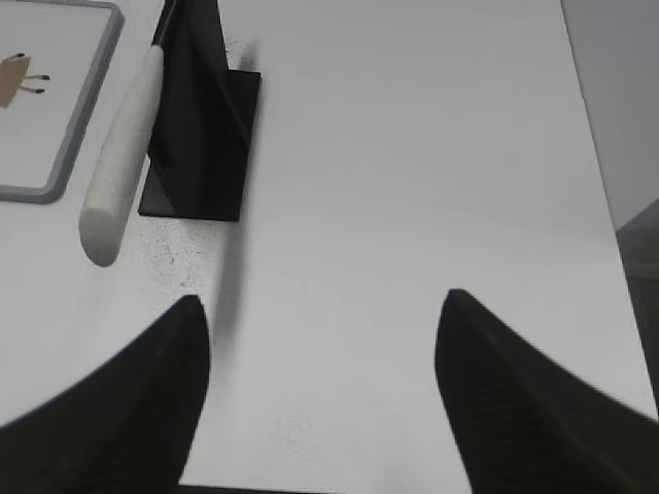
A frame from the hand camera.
The z-distance from the camera to the surface at (612, 102) is 0.43 m.
As the crow flies, the surface at (161, 59) to the surface at (475, 353) is 0.26 m.
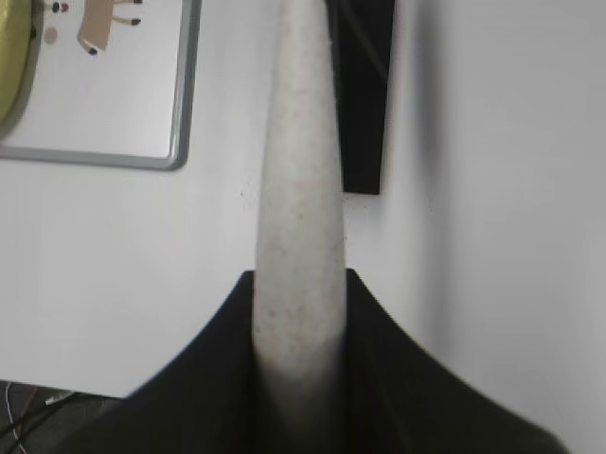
The z-distance from the camera to the surface at (535, 147) is 0.31 m.
As the crow flies, the surface at (99, 276) to the surface at (466, 188) is 0.27 m.
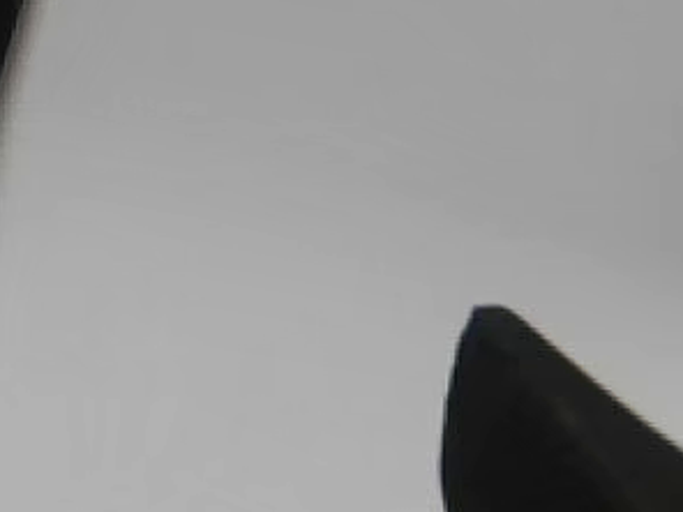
The z-distance from the camera to the surface at (485, 287) is 0.41 m.
As the crow flies, the surface at (557, 91) to the surface at (158, 374) is 0.21 m.
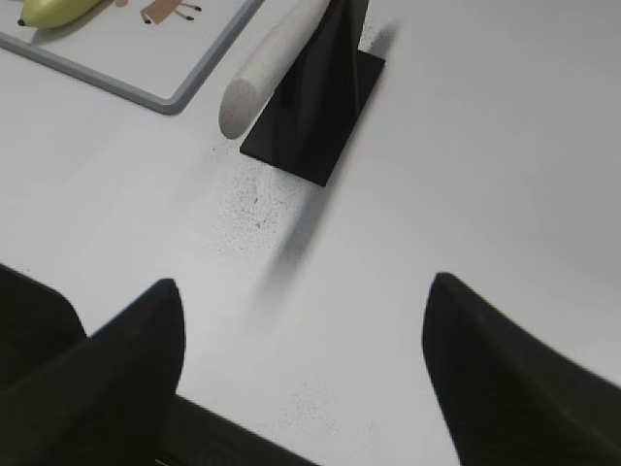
The z-distance from the camera to the surface at (583, 225) is 0.39 m.
As the crow flies, the surface at (583, 225) to the surface at (606, 239) is 0.02 m.
